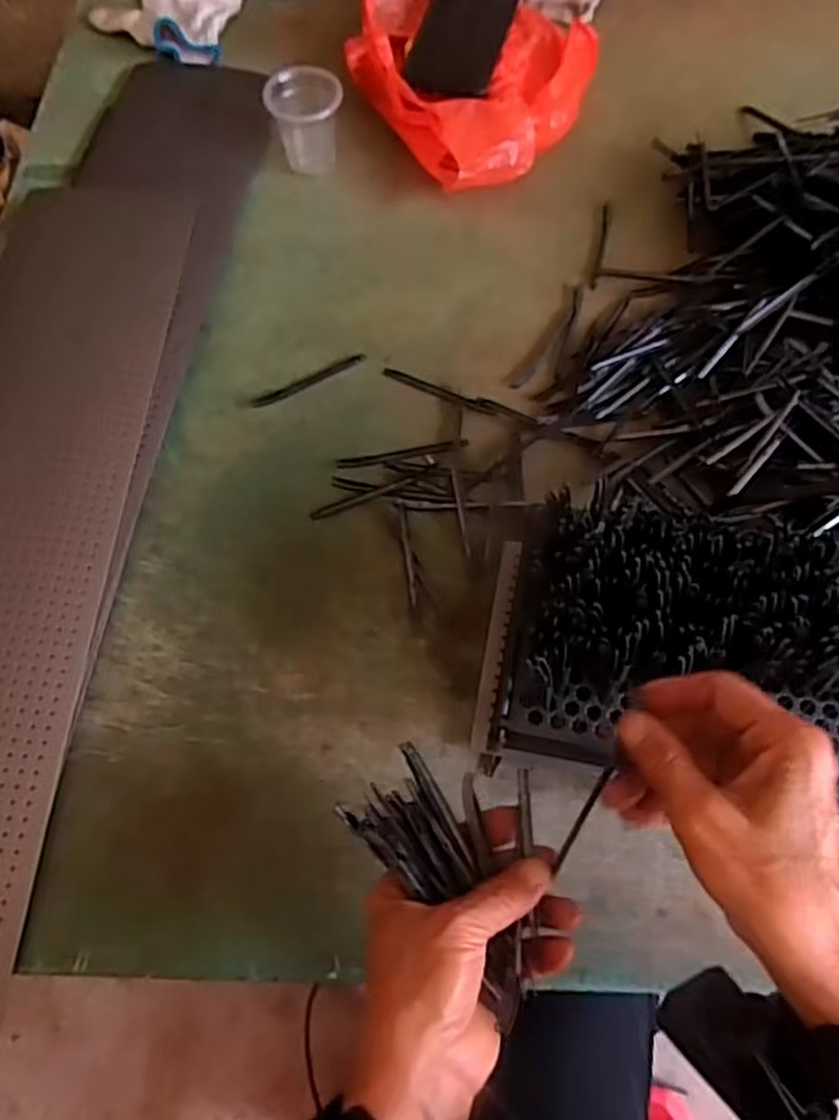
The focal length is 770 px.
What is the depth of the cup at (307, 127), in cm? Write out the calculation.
Edges: (302, 65), (302, 174)
Real size ~ 9.5 cm
Apparent size = 174 - 65 = 109 px
Distance from the camera = focal length * real size / apparent size = 770 * 9.5 / 109 = 67.1 cm
